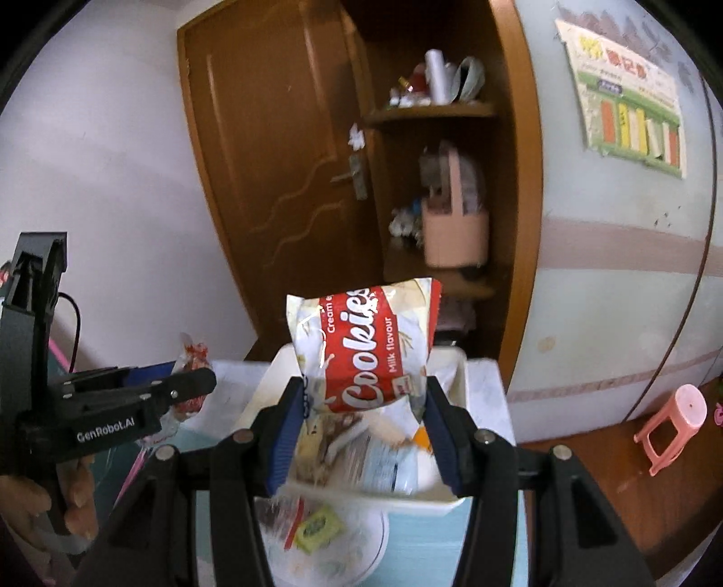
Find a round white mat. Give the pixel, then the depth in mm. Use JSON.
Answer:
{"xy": [362, 547], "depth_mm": 251}

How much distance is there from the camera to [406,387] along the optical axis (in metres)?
0.106

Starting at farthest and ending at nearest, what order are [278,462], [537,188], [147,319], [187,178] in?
[187,178] > [147,319] > [537,188] > [278,462]

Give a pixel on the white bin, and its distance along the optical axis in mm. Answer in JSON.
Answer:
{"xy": [461, 375], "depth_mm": 376}

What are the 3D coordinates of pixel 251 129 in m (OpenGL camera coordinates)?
(-0.495, 0.799, -0.958)

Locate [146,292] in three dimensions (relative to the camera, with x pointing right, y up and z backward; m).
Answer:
(-0.865, 0.072, -0.857)

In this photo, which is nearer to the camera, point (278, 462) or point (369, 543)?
point (278, 462)

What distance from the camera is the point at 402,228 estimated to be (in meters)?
0.937

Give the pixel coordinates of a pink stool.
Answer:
(673, 425)

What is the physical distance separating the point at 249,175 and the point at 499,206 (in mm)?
1075

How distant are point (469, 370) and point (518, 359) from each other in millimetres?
277

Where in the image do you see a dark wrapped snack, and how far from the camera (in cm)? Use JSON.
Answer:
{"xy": [276, 510], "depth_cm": 29.5}

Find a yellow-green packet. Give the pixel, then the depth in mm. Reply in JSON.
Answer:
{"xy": [319, 528], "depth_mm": 266}

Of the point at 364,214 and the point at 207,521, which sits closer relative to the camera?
the point at 207,521

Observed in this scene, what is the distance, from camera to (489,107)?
37.5 centimetres

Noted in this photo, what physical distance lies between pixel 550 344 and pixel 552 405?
1.024ft

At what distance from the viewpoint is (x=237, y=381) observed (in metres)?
0.541

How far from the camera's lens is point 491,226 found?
60.8 centimetres

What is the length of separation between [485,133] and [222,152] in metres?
1.141

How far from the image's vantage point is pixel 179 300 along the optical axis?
104.3 cm

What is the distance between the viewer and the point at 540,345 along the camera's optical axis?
604 millimetres

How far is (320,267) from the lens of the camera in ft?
4.321
